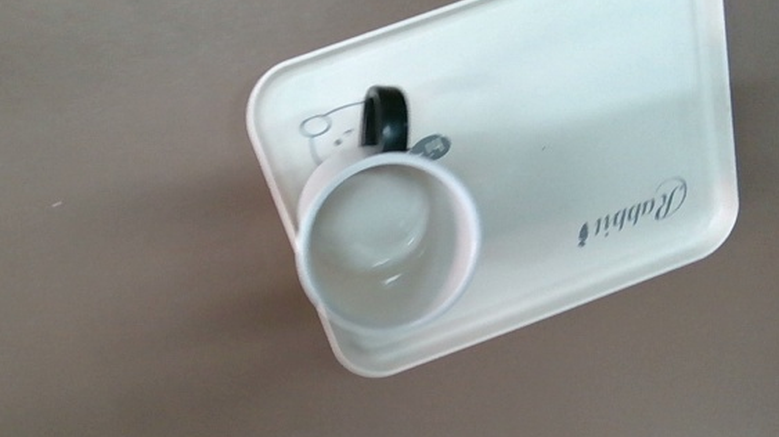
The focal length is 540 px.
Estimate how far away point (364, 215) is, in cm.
35.4
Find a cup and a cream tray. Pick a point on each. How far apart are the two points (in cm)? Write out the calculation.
Cup: at (385, 241), depth ≈ 36.2 cm
Cream tray: at (592, 100), depth ≈ 35.3 cm
Offset across the image ≈ 16.6 cm
Depth offset = 36.2 - 35.3 = 0.9 cm
Distance = sqrt(offset across the image^2 + depth offset^2) = sqrt(16.6^2 + 0.9^2) = 16.6 cm
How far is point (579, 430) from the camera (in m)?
0.432
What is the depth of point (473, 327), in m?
0.389
